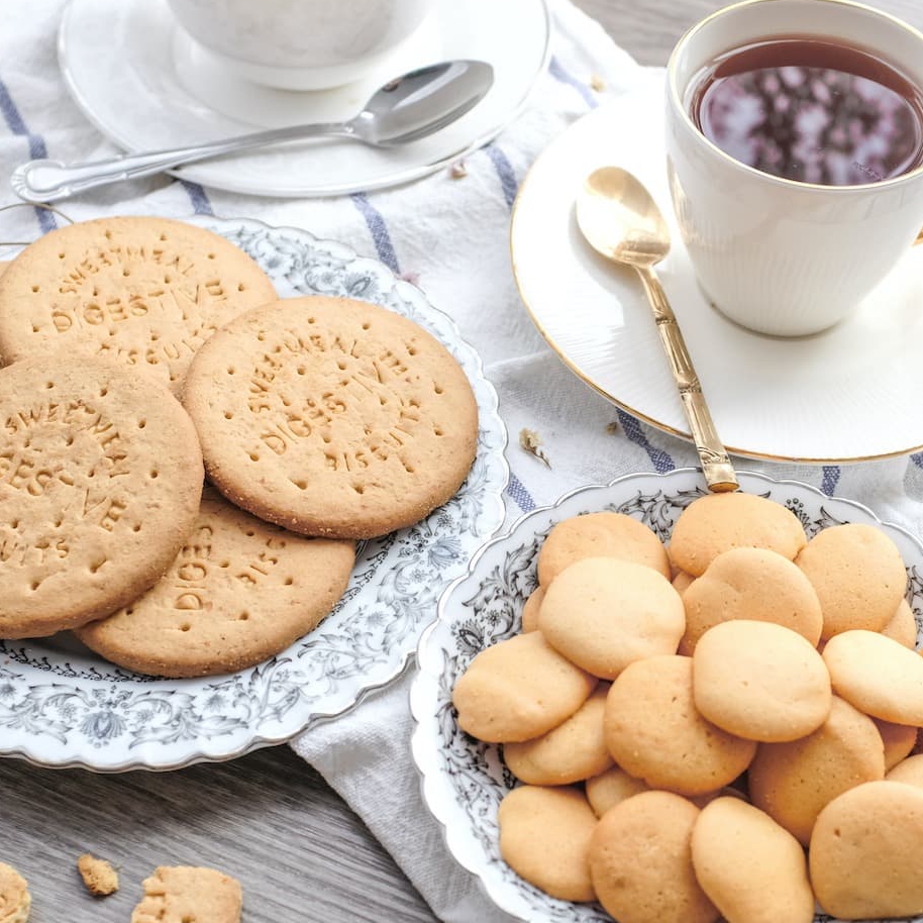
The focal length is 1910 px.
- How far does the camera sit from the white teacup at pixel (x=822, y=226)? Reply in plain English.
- 44.5 cm from the camera.
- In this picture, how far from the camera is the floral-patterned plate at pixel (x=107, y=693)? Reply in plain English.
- 41.2 cm from the camera.
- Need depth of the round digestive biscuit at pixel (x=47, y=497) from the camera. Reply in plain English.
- About 42.0 cm from the camera.
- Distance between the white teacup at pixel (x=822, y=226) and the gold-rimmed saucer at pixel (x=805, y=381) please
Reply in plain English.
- Around 4.5 cm, point to point.
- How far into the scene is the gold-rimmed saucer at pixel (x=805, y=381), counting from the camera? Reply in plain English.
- Depth: 47.4 cm.
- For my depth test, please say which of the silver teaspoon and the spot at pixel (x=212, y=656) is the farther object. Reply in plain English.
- The farther one is the silver teaspoon.
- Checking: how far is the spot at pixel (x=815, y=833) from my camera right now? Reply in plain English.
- Its depth is about 38.7 cm.
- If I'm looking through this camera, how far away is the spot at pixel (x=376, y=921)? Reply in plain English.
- 40.5 cm.
